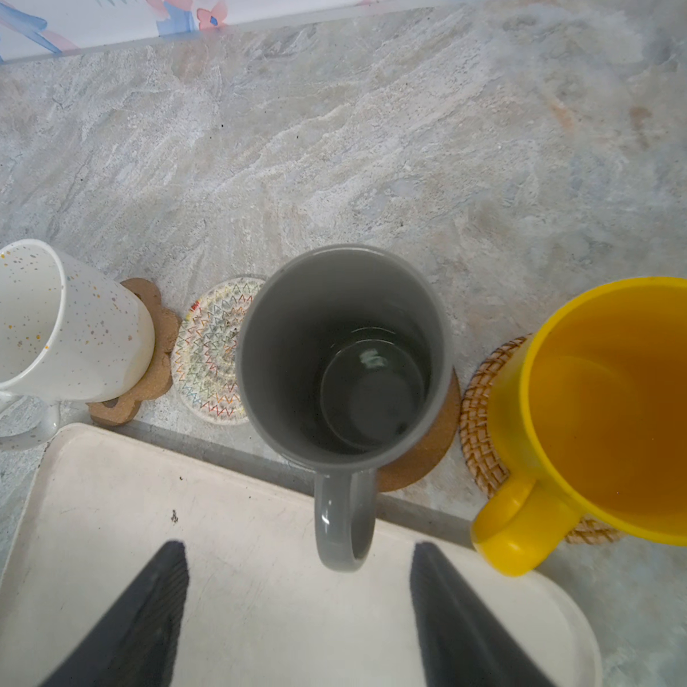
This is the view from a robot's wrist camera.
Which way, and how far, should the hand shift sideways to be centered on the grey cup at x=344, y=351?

3.3 centimetres to the right.

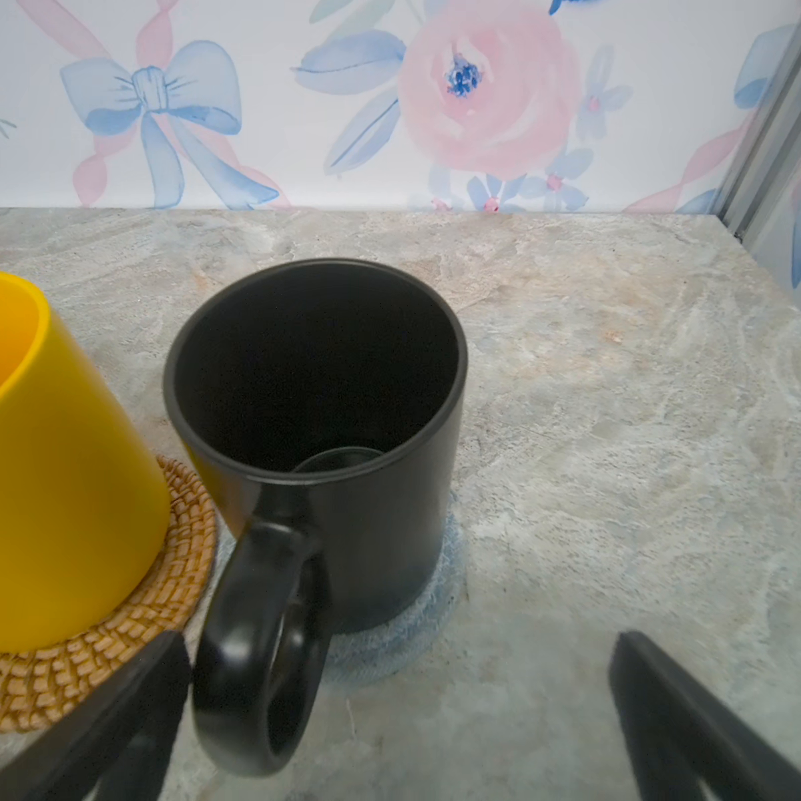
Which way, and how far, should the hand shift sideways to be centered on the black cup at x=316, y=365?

3.0 centimetres to the left.

